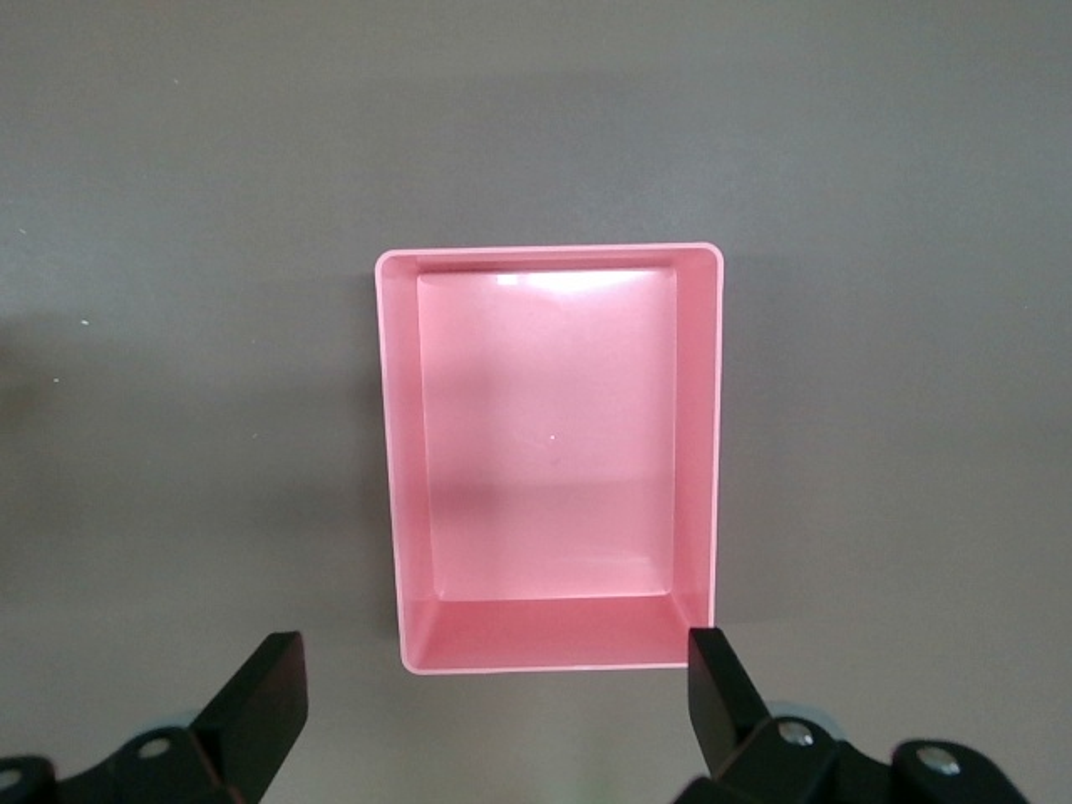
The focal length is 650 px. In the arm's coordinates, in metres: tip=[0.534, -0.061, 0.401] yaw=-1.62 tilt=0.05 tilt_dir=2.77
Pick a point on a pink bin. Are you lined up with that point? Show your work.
Pink bin: pixel (553, 372)
Going straight down, the gripper lands at: (529, 398)
Offset right in the picture ≈ 0.020 m
Offset up in the picture ≈ 0.021 m
Picture right, in the arm's axes = (cos(yaw), sin(yaw)) = (cos(-1.62), sin(-1.62)) = (-0.049, -0.999)
Picture up, in the arm's axes = (-sin(yaw), cos(yaw)) = (0.999, -0.049)
Move = offset right × picture right + offset up × picture up = 0.020 × (-0.049, -0.999) + 0.021 × (0.999, -0.049) = (0.020, -0.021) m
Target = tip + move = (0.534, -0.061) + (0.020, -0.021) = (0.554, -0.082) m
Distance to move = √(0.020² + (-0.021)²) = 0.029 m
Lined up (within 0.02 m)? 0.029 ≥ 0.02, so no
